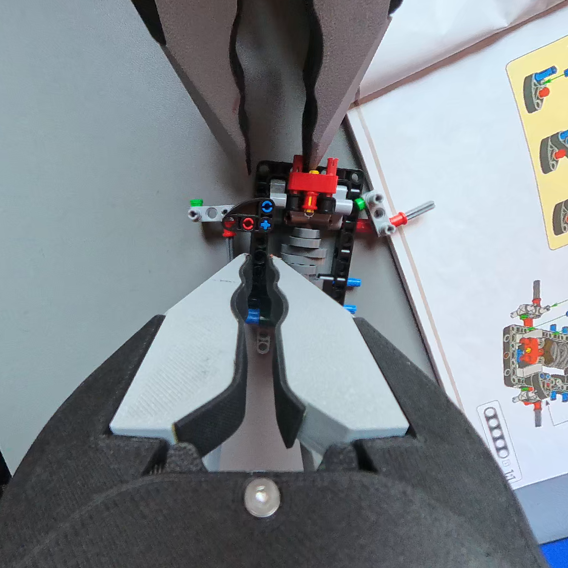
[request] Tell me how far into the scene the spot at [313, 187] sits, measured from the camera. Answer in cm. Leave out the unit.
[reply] 14.5
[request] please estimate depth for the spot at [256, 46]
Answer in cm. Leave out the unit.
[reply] 15.6
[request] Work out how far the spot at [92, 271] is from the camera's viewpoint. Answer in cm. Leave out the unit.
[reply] 17.2
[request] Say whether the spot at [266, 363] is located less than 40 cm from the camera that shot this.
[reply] yep
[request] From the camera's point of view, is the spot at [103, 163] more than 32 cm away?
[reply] nope
